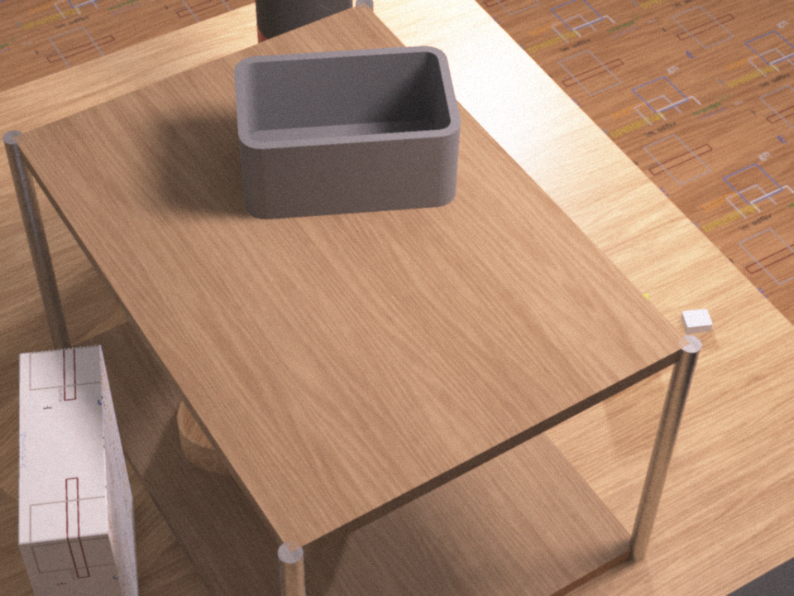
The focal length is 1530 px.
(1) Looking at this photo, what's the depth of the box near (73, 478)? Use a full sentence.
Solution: The distance from the camera to the box near (73, 478) is 1.0 metres.
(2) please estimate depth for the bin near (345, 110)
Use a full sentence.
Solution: The distance from the camera to the bin near (345, 110) comes out to 1.1 metres.
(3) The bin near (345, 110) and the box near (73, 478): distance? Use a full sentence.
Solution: Measured in 3D, the distance from the bin near (345, 110) to the box near (73, 478) is 0.3 metres.
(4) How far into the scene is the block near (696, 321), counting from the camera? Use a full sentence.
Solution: From the look of it, the block near (696, 321) is 1.4 metres from the camera.
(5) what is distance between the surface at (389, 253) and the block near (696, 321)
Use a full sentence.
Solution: The actual distance between the surface at (389, 253) and the block near (696, 321) is close to 0.4 metres.
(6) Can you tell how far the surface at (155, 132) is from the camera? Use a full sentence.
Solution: The surface at (155, 132) sits 1.1 metres from the camera.
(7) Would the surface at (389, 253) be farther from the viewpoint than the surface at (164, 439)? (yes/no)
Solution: no
